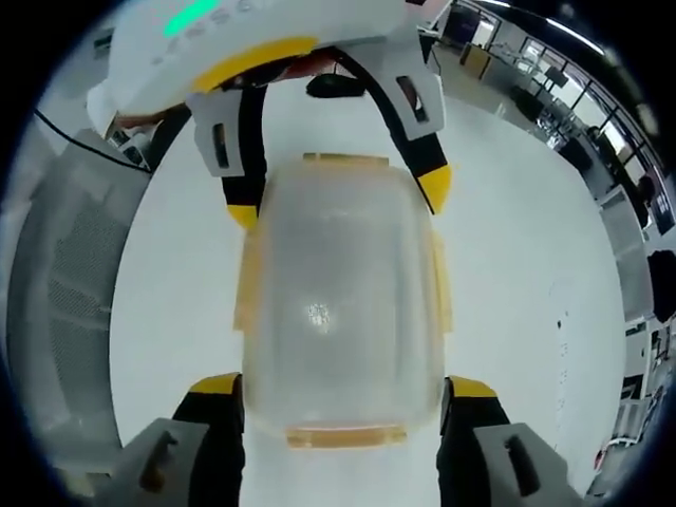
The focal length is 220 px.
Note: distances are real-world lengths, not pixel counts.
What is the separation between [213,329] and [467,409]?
19.3cm

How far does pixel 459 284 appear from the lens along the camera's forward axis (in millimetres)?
199

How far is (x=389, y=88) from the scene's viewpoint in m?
0.07

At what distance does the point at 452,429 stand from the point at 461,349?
0.14 meters

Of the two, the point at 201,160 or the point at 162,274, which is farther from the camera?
the point at 201,160

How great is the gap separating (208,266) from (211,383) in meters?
0.14

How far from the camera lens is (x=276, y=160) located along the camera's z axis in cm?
23.5

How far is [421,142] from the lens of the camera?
9.2 centimetres

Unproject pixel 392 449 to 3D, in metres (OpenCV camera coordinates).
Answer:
(0.047, 0.158, 0.145)

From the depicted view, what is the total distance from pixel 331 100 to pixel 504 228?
328mm

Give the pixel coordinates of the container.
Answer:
(338, 301)

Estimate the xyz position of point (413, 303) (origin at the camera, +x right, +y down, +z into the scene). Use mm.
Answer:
(57, 26, 163)

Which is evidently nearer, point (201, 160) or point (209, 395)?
point (209, 395)

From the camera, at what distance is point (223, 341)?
0.549 feet

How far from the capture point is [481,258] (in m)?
0.21

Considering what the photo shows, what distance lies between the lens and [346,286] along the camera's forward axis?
164mm

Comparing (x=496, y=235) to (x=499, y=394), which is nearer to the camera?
(x=499, y=394)

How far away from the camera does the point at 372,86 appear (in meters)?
0.07
